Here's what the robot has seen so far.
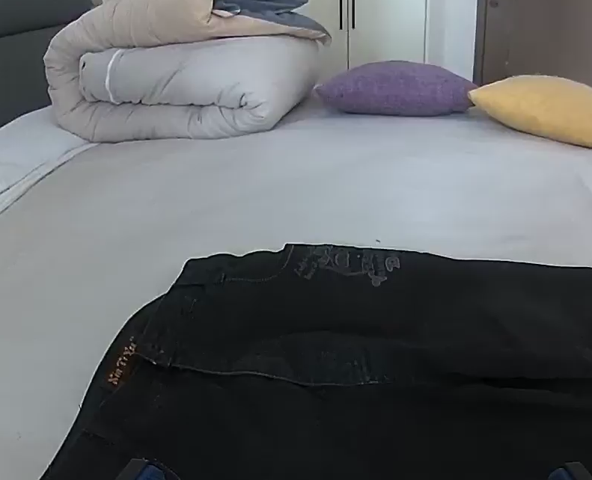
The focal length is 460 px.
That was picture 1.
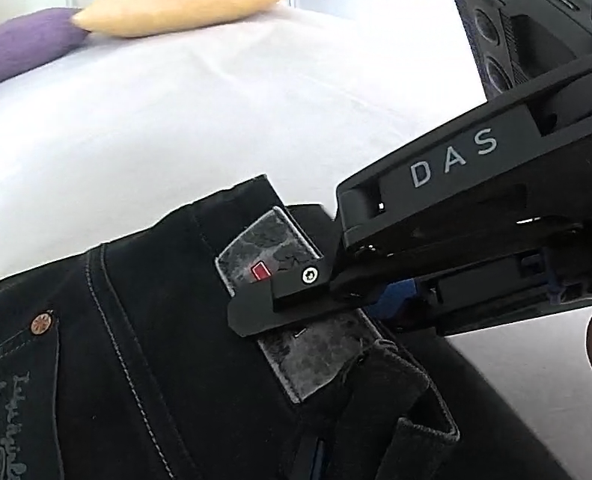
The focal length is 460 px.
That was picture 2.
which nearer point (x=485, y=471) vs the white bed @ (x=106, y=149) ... point (x=485, y=471)
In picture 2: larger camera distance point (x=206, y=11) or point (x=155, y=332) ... point (x=206, y=11)
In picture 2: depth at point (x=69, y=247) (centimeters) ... 31
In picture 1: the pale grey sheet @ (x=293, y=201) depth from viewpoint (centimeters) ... 77
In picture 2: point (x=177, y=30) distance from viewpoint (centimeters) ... 92
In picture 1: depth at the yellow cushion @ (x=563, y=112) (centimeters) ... 101
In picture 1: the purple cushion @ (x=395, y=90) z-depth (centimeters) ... 124
